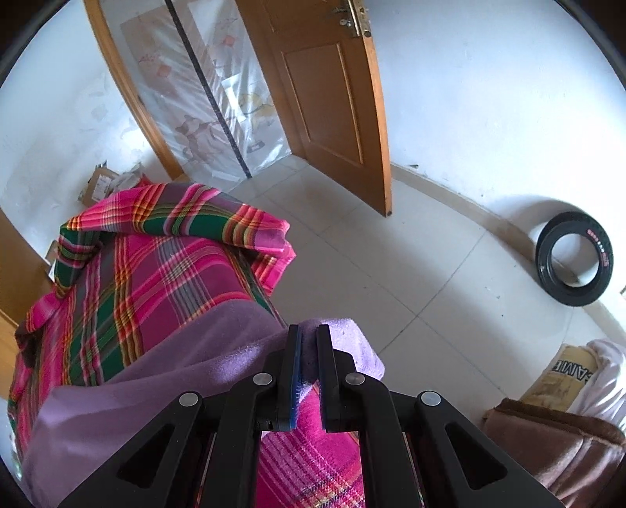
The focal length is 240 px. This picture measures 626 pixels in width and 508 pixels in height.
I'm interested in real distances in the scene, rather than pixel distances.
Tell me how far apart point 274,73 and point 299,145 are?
545 millimetres

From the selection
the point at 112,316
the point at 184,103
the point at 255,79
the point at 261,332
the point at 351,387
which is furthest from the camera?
the point at 255,79

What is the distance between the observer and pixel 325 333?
10.7 centimetres

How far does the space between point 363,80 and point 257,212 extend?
2.430ft

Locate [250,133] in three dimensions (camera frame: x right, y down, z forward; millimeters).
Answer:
(-427, -952, 1464)

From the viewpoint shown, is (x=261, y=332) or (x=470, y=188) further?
(x=470, y=188)

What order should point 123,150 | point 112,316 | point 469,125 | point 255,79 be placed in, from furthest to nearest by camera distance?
point 255,79, point 123,150, point 469,125, point 112,316

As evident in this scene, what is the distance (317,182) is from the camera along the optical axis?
55.13 inches

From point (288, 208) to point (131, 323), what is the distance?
1217 mm

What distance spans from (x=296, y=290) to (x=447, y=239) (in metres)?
0.70

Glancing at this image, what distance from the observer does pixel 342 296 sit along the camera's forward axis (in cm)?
92.4

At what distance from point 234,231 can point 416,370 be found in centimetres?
73.2

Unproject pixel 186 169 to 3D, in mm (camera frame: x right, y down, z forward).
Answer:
(-821, -651, 1331)

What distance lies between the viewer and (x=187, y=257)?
19.3 cm

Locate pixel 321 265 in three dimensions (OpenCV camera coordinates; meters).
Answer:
(0.039, -0.016, 1.038)

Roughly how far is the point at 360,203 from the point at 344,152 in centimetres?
27.8

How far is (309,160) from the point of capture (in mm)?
1514

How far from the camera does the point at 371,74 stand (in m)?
0.58

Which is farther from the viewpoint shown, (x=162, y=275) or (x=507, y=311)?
(x=507, y=311)

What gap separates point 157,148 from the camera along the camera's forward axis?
3.083ft

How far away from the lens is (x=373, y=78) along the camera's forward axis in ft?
1.95

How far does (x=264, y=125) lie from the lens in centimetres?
148.2

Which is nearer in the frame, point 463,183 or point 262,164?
point 463,183
